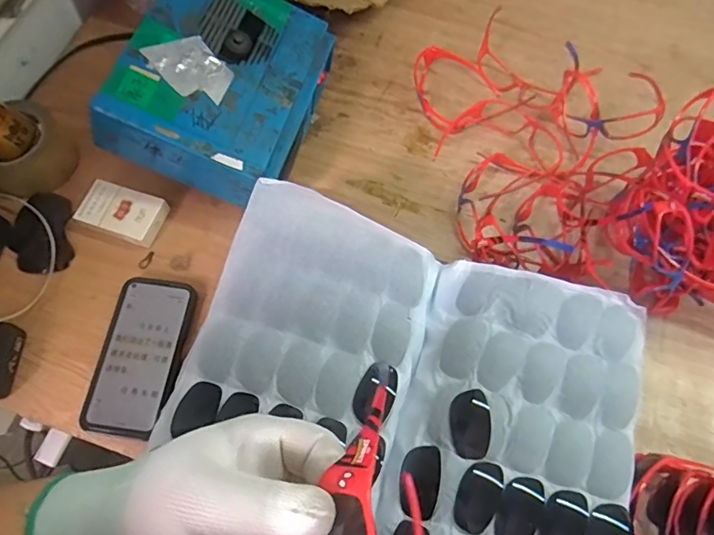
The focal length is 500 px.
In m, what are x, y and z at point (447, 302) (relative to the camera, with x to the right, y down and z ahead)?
(0.085, 0.033, 0.466)

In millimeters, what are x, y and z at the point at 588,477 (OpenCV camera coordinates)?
(190, 173, 408)

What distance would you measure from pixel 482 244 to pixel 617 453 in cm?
21.8

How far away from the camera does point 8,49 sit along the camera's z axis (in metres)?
0.621

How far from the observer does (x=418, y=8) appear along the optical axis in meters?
0.733

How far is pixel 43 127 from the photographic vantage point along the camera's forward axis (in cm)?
58.3

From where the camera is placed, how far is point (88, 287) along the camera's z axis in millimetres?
556

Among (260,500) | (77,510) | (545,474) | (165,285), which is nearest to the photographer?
(260,500)

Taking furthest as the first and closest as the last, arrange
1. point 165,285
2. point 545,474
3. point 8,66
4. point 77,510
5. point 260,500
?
point 8,66
point 165,285
point 545,474
point 77,510
point 260,500

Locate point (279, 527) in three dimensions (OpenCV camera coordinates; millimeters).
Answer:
(-32, 108, 206)

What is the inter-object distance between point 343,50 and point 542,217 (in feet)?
1.182

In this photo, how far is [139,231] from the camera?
22.26 inches

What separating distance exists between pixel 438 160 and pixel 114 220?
0.396m

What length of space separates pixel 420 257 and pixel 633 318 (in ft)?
0.654

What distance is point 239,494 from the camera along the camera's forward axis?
0.712 ft

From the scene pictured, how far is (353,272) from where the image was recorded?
447 millimetres

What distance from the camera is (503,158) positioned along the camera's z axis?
2.023 feet

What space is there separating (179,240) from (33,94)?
12.20 inches

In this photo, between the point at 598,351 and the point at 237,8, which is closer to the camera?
the point at 598,351

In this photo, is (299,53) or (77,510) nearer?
(77,510)

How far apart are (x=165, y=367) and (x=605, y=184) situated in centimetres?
55.1

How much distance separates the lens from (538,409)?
1.390 ft

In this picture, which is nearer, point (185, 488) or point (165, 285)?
point (185, 488)
